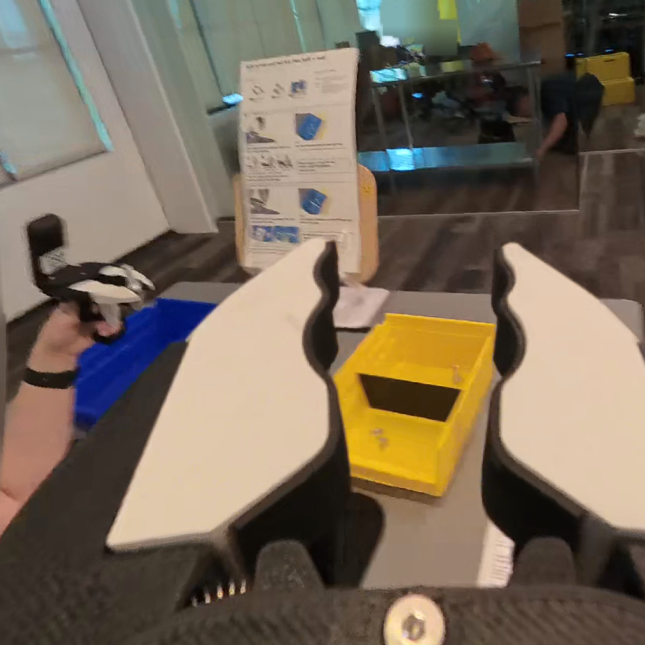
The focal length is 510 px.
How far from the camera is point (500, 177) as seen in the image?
12.588 feet

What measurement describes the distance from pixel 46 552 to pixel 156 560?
0.01 metres

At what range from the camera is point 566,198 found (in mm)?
3162

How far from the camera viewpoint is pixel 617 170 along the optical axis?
3.39 m

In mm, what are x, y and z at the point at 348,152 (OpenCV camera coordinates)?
(57, -335, 972)

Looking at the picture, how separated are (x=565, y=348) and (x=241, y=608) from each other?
0.06 meters

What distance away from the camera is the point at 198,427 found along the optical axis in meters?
0.08

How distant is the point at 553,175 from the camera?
3.60 meters

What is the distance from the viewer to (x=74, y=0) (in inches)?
142.74

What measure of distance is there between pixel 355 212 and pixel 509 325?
936mm

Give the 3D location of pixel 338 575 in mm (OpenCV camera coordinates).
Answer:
(29, 293, 650)

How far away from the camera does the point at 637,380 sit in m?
0.08

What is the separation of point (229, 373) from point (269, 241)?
106.4 centimetres

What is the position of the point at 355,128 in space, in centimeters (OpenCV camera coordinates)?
(6.8, -38.0, 95.9)

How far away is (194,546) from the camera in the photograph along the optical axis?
2.72 inches

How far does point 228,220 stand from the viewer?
4.49m
